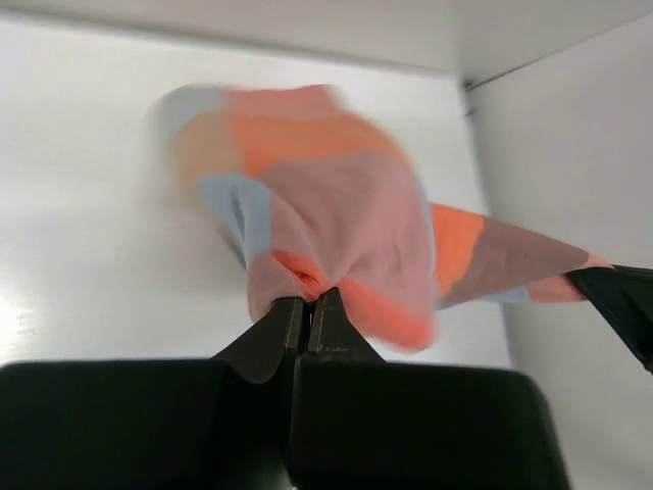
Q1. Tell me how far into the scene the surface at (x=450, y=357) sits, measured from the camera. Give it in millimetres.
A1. 667 millimetres

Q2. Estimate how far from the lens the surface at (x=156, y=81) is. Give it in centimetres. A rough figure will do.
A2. 41 centimetres

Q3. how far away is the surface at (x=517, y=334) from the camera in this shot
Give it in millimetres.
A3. 845 millimetres

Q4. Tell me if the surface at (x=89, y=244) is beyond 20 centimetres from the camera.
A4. yes

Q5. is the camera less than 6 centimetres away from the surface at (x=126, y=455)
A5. yes

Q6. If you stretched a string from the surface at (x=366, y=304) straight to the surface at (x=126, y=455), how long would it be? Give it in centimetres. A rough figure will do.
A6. 16 centimetres

